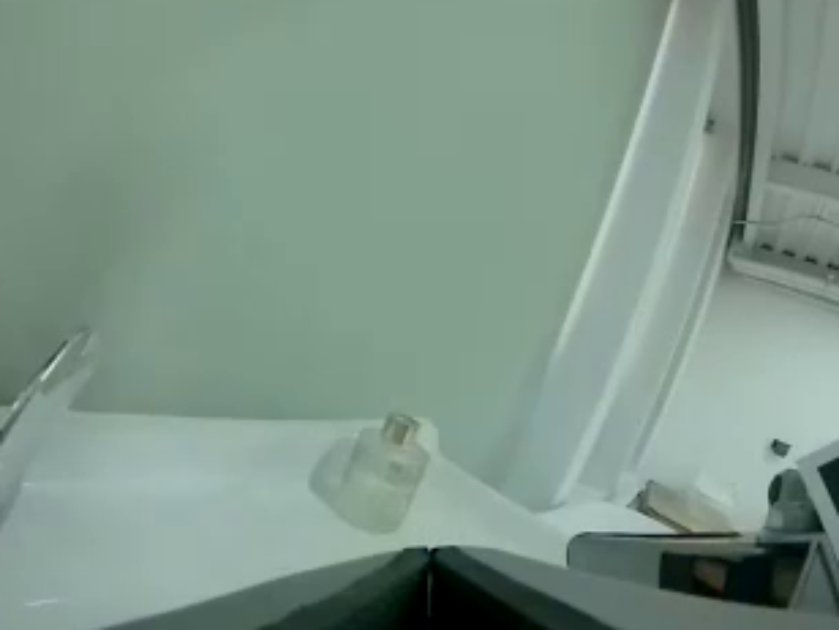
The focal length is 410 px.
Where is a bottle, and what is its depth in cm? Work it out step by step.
Position in the image: (382, 470)
Opposite edges: (350, 458), (418, 486)
Apparent size = sqrt((418 - 350)**2 + (486 - 458)**2) = 74 px
Actual size ~ 6.5 cm
Depth = focal length * actual size / apparent size = 410 * 6.5 / 74 = 36.0 cm
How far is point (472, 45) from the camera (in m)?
0.537
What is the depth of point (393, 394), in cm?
67.9
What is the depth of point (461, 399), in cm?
86.1
